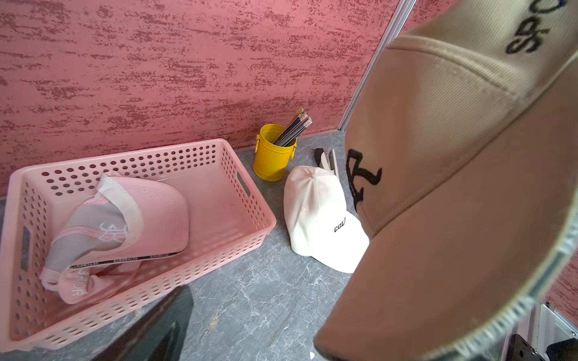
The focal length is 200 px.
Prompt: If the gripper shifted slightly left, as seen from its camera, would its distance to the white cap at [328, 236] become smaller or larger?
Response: larger

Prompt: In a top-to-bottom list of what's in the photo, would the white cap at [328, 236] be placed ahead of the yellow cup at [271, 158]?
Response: no

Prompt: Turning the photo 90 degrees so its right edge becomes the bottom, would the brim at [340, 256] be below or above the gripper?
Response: below

